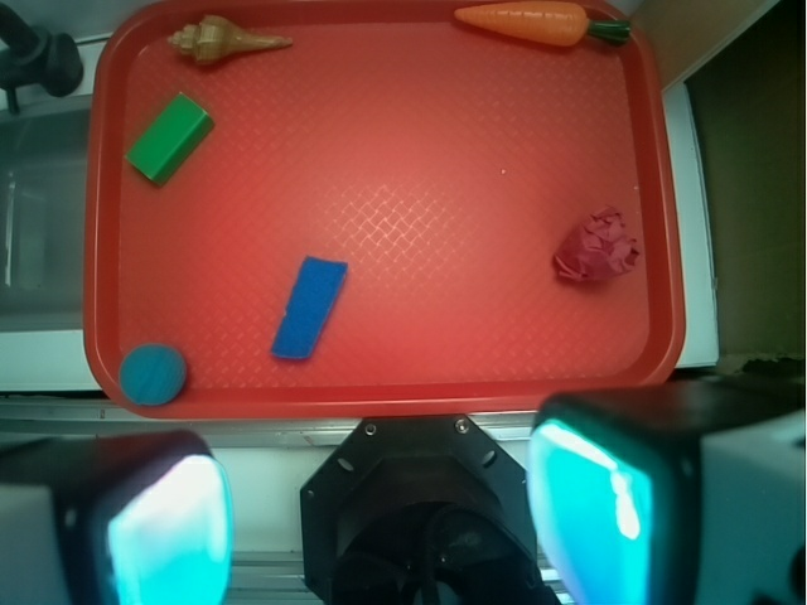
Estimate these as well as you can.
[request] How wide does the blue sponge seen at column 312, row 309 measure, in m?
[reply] 0.027 m
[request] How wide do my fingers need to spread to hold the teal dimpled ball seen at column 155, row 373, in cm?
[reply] 4.2 cm
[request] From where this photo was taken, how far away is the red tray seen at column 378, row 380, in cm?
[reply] 27.9 cm
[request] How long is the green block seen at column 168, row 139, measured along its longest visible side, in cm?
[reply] 5.9 cm
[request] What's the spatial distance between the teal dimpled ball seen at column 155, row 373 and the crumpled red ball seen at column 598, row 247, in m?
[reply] 0.290 m
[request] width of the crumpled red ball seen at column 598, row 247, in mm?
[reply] 50 mm
